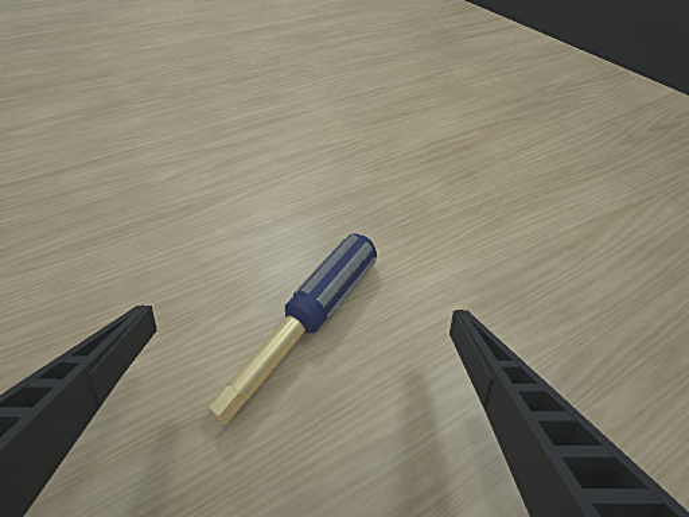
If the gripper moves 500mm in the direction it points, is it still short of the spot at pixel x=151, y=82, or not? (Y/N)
N
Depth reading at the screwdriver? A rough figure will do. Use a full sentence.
The photo places the screwdriver at a depth of 140mm.
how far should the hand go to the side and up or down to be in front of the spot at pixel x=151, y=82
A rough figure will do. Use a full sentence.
To point right at the spot at pixel x=151, y=82, I need to shift 138mm left and 78mm up.
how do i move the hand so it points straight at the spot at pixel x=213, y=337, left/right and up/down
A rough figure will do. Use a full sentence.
The in-plane displacement between the gripper axis and the spot at pixel x=213, y=337 amounts to 41mm left and 22mm down.
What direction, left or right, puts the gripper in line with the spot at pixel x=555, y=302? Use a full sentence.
The spot at pixel x=555, y=302 is positioned to the gripper's right.
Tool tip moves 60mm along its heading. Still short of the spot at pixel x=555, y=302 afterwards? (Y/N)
N
